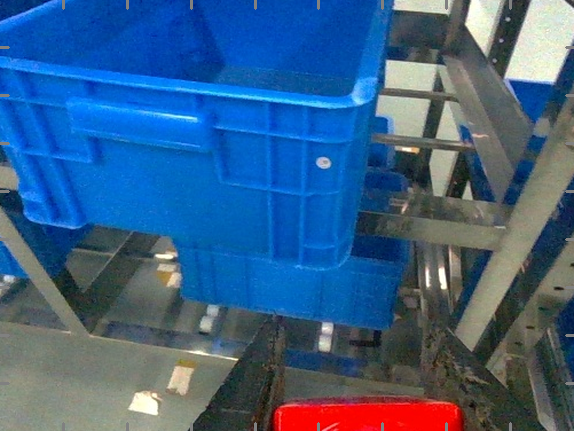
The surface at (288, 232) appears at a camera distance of 38.9 cm.
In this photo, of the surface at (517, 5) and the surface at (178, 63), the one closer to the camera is the surface at (178, 63).
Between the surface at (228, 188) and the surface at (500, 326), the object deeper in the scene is the surface at (500, 326).
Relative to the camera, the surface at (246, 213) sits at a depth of 38.7 cm.
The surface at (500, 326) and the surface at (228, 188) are 54.4 cm apart.
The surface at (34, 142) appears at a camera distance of 38.9 cm.
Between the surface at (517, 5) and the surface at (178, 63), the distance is 72.6 cm.
